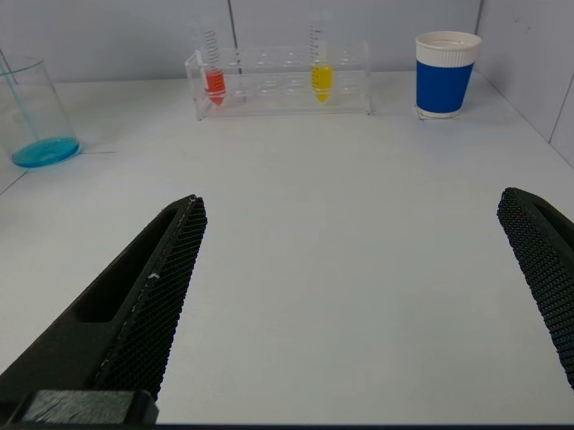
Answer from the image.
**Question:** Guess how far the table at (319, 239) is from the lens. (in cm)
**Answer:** 32.5

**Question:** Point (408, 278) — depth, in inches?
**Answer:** 11.1

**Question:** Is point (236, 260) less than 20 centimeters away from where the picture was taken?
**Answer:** no

